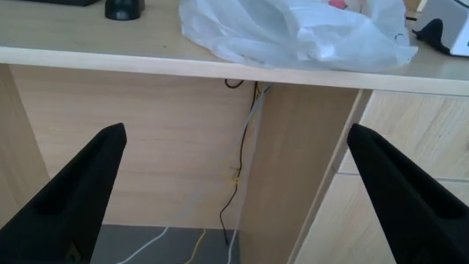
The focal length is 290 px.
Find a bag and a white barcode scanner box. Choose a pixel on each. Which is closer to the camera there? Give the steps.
Bag: at (264, 27), depth: about 27.5 cm
White barcode scanner box: at (457, 25), depth: about 37.6 cm
Depths: 27.5 < 37.6
Closer: bag
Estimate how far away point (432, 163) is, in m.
0.427
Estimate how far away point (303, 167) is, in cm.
52.5
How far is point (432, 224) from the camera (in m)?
0.080
